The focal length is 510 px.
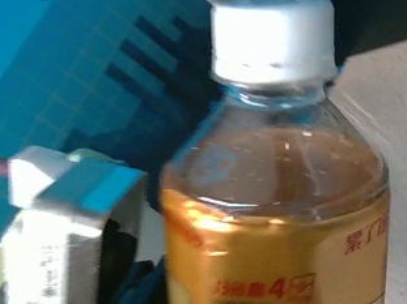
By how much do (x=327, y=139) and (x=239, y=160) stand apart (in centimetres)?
2.4

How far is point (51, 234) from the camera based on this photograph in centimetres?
15.3

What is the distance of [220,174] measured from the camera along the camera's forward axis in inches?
5.41

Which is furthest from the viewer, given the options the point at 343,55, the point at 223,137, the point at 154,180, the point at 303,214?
the point at 343,55

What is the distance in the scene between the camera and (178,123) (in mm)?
794

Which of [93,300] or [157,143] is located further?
[157,143]

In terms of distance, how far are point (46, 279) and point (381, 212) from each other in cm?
10.3

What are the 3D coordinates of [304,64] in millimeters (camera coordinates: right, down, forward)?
(27, -23, 138)

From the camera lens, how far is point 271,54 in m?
0.138

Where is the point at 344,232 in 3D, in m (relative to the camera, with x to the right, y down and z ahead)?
(0.036, 0.020, 0.126)

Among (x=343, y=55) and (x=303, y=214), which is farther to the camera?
(x=343, y=55)

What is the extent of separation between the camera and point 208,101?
32.31 inches

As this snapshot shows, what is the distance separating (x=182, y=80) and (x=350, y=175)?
68.1 centimetres

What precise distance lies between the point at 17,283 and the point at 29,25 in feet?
1.996

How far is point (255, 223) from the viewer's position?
0.125 m

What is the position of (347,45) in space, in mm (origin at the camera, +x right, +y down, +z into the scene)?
(227, -167, 823)

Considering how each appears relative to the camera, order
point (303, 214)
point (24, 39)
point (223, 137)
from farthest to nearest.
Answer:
point (24, 39) > point (223, 137) > point (303, 214)

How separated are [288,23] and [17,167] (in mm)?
110

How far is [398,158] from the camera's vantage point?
605mm

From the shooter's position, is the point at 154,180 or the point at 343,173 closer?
the point at 343,173

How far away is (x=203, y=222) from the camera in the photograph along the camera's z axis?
0.131 m

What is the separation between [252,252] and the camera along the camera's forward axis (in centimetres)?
12.7

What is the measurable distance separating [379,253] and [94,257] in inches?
3.29
